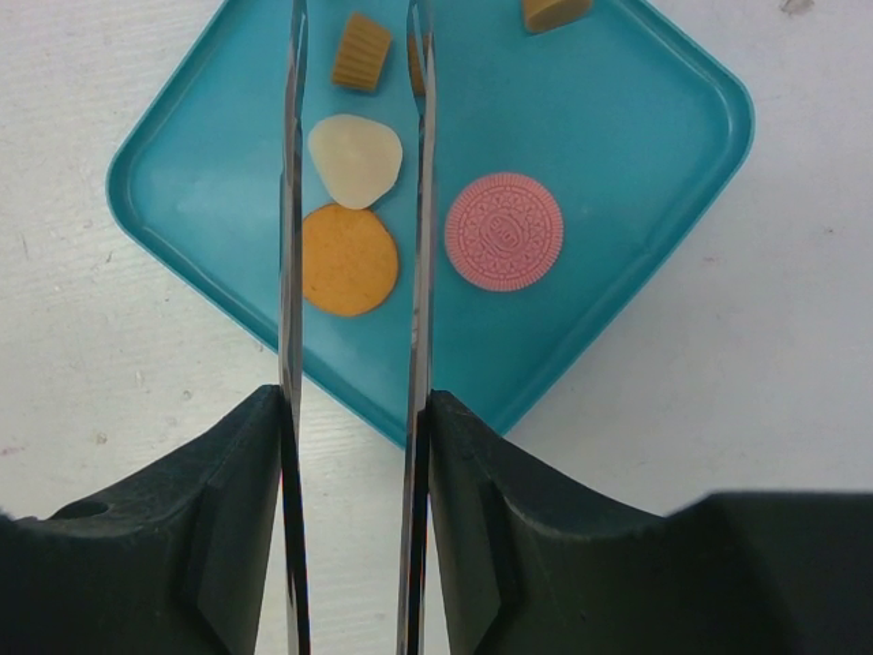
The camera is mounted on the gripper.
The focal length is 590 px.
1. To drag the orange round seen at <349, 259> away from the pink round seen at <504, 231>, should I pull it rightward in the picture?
No
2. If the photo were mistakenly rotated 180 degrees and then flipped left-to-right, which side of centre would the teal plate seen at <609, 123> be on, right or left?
Right
